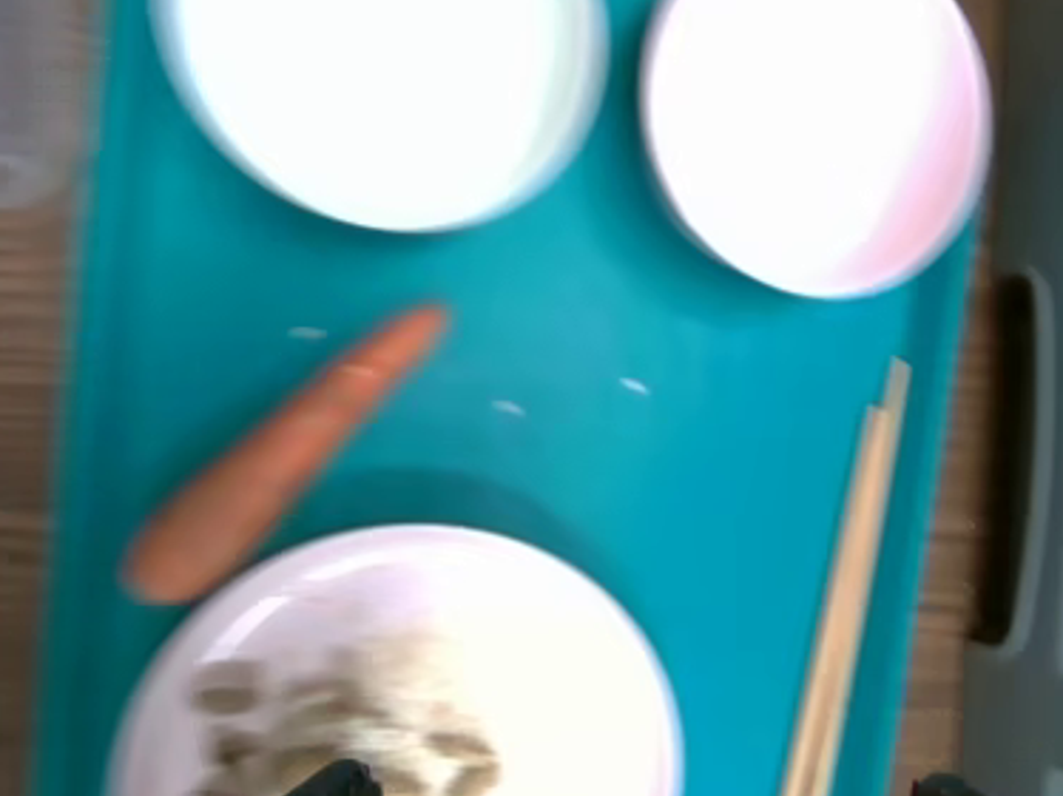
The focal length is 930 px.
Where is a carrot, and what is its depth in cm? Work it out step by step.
Location: (225, 510)
Edge pixels: (140, 597), (431, 305)
Span in the image = sqrt((431 - 140)**2 + (597 - 305)**2) = 412 px
Physical span ~ 12.7 cm
Distance = focal length * physical span / span in the image = 930 * 12.7 / 412 = 28.7 cm
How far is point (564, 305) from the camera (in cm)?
32.7
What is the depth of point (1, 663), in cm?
29.7
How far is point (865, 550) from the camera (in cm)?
36.8
